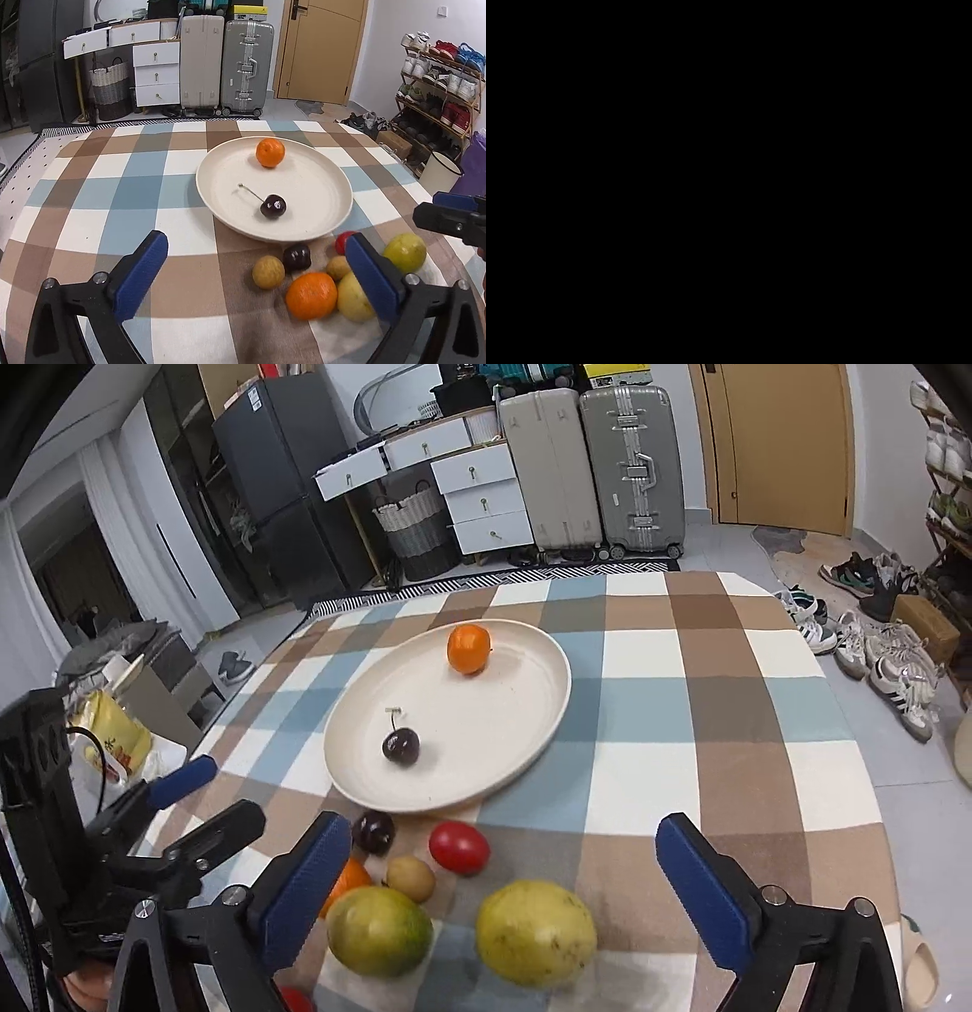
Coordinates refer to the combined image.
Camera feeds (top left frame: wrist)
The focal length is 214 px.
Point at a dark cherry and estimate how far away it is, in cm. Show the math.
Location: (273, 207)
Edges: (265, 217), (281, 197)
Apparent size = sqrt((281 - 265)^2 + (217 - 197)^2) = 26 px
Actual size: about 3.0 cm
Depth = focal length * actual size / apparent size = 214 * 3.0 / 26 = 24.7 cm
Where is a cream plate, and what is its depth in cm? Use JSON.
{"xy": [317, 224], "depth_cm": 26.0}
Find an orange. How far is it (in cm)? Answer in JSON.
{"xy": [269, 152], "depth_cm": 31.5}
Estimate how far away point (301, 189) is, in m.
0.31
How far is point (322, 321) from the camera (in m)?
0.16
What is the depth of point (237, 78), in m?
1.57
